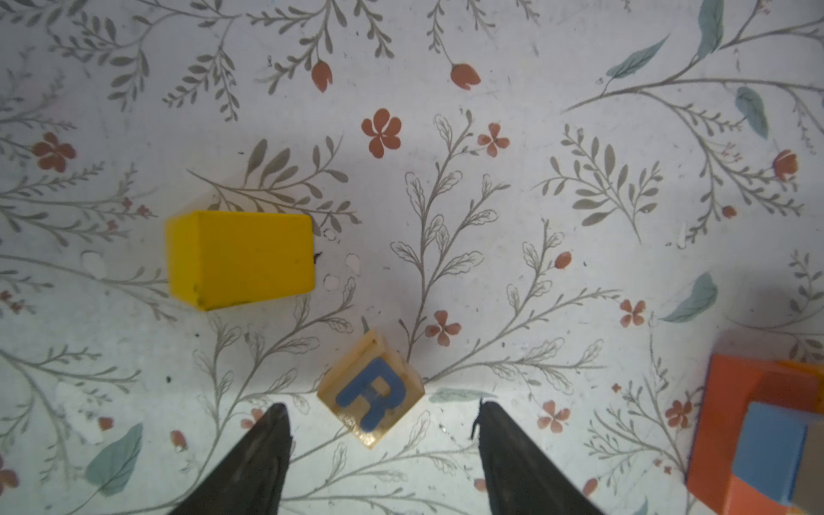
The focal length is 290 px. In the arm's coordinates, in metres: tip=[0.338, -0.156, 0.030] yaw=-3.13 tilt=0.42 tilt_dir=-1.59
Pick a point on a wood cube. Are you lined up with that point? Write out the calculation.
Wood cube: at (370, 389)
Where the gripper would land: (385, 400)
Error right in the image ≈ -0.006 m
Error up in the image ≈ 0.004 m
Image right, in the arm's axes = (cos(yaw), sin(yaw)) = (cos(-3.13), sin(-3.13)) = (-1.000, -0.012)
Image up, in the arm's axes = (-sin(yaw), cos(yaw)) = (0.012, -1.000)
Move = error right × image right + error up × image up = -0.006 × (-1.000, -0.012) + 0.004 × (0.012, -1.000) = (0.006, -0.004) m
New position = tip + move = (0.338, -0.156) + (0.006, -0.004) = (0.344, -0.160) m
Distance to move = √(0.006² + (-0.004)²) = 0.007 m
Lined up (within 0.02 m)? 0.007 < 0.02, so yes
